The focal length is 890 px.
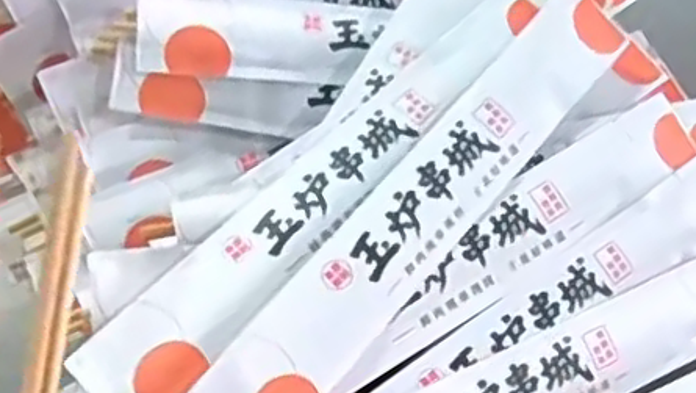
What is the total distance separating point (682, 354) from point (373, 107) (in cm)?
19.3

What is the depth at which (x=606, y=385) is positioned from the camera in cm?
40.9

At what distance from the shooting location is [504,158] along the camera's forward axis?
41.9 centimetres

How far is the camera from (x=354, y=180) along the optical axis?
1.338 ft

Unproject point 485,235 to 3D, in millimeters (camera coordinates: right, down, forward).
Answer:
(64, 18, 411)

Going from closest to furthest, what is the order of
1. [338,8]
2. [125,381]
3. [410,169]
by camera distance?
1. [125,381]
2. [410,169]
3. [338,8]

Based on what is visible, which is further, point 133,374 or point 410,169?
point 410,169

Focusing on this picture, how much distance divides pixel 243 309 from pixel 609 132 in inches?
7.83

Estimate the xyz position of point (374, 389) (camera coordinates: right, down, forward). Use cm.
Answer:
(1.2, 8.5, 39.2)

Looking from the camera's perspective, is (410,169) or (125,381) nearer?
(125,381)

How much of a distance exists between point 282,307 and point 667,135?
213mm

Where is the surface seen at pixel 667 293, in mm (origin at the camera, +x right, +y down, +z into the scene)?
(156, 47, 427)

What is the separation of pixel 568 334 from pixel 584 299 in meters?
0.02

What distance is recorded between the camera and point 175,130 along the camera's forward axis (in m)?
0.44

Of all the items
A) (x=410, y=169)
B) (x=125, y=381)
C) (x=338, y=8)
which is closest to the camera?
(x=125, y=381)

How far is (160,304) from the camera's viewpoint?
38.3 cm

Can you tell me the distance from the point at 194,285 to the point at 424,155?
0.389 feet

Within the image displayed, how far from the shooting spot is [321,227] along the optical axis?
39.9 cm

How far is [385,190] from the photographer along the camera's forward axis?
1.330 ft

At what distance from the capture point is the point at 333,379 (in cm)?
38.1

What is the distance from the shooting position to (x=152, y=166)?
43.9 cm

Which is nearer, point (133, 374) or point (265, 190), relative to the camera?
point (133, 374)

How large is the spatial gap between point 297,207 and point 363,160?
0.04m
